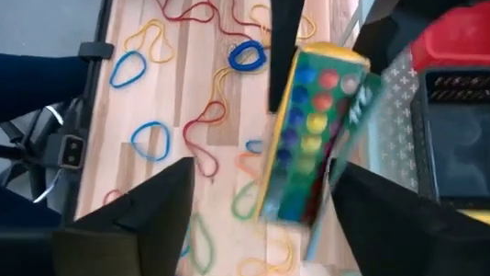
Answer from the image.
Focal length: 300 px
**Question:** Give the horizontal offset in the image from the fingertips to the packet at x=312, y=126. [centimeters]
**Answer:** 1.8 to the right

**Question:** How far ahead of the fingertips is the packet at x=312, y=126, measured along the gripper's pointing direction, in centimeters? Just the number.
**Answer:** 0.6

